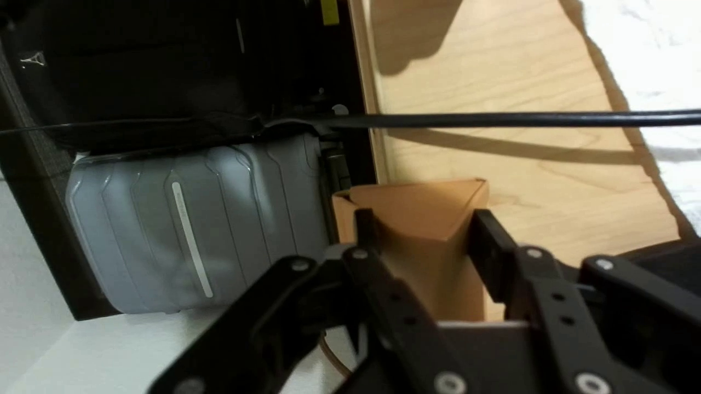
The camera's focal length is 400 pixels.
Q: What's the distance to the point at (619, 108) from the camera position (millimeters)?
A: Around 185 mm
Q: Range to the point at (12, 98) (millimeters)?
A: Around 835 mm
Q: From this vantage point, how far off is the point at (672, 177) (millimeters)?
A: Around 196 mm
